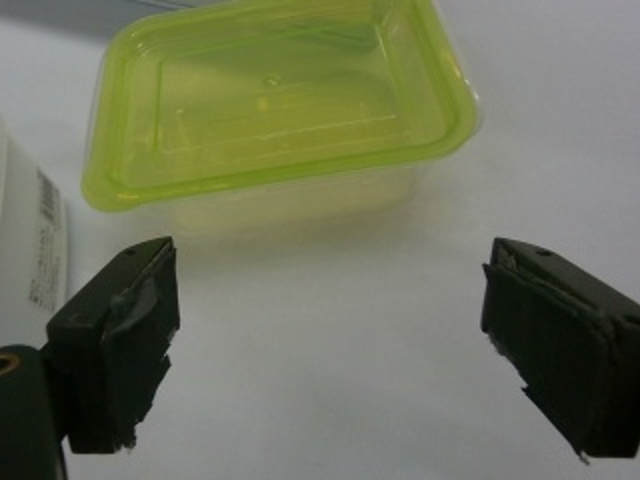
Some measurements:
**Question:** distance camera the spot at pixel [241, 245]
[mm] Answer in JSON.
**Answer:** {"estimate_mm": 204}

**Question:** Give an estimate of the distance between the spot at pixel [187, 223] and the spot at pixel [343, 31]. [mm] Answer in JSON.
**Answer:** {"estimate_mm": 149}

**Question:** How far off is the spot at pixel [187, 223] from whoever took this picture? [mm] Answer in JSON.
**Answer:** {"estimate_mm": 212}

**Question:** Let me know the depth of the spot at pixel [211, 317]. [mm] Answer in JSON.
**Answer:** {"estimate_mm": 188}

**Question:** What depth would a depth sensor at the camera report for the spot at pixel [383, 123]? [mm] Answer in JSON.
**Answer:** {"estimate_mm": 235}

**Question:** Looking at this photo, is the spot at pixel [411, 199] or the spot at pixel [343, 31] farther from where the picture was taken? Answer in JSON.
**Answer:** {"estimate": "spot at pixel [343, 31]"}

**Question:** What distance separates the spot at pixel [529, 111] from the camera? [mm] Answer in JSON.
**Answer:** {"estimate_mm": 234}

